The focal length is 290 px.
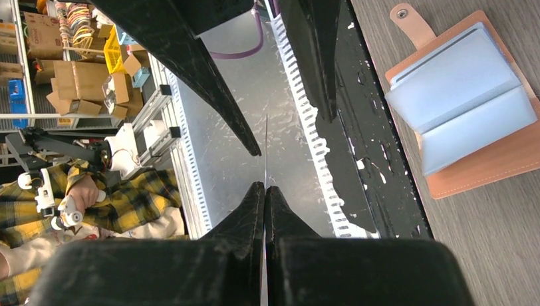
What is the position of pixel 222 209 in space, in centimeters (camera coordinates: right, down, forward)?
(-10.4, 12.3, 62.8)

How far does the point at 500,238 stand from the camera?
0.900 ft

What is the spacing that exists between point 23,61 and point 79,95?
763mm

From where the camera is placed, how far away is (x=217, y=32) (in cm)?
57.2

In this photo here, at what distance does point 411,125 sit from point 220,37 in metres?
0.41

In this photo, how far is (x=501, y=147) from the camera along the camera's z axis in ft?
0.76

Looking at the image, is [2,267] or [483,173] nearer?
[483,173]

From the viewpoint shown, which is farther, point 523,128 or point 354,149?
point 354,149

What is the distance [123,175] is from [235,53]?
60.5 centimetres

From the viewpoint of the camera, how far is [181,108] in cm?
72.1

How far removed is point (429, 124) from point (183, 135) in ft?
1.89

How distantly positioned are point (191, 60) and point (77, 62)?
383.2 cm

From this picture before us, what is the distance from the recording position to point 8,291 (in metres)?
0.73

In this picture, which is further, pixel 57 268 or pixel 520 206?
pixel 520 206

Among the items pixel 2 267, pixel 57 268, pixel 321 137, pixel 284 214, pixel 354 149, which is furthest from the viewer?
pixel 2 267

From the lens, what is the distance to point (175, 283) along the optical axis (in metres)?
0.03

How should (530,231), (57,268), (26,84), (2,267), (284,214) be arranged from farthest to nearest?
1. (26,84)
2. (2,267)
3. (530,231)
4. (284,214)
5. (57,268)

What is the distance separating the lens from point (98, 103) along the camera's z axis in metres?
3.19

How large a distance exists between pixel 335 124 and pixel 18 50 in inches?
164.11

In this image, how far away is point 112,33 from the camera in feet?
9.73

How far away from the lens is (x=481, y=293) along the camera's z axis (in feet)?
0.95

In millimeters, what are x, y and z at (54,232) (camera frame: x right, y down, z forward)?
(-631, 233, 839)

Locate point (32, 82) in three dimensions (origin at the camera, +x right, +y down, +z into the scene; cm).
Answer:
(-268.2, -80.1, 324.0)
